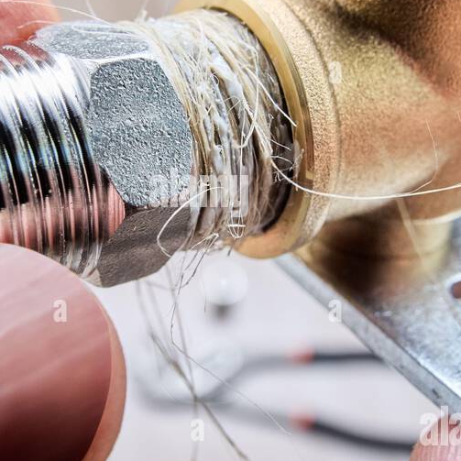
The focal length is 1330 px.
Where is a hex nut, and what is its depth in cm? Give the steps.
Pixel: (132, 145)
Endpoints: (104, 23), (161, 266)
Size in the image = sqrt((161 - 104)^2 + (266 - 23)^2) = 250 px
Physical size ≈ 2.2 cm
Depth = focal length * physical size / size in the image = 1330 * 2.2 / 250 = 11.7 cm
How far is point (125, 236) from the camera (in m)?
0.119
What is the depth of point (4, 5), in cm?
13.7
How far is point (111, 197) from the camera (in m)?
0.115
